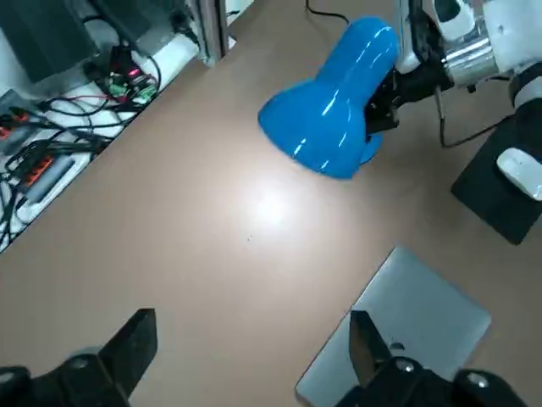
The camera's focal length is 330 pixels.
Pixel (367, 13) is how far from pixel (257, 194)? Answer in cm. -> 42.9
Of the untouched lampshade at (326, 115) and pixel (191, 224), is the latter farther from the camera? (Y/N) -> Y
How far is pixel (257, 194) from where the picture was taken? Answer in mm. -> 581
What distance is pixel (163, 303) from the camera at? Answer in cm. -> 54.3
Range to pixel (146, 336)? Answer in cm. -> 13.2
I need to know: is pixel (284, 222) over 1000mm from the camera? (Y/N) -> N
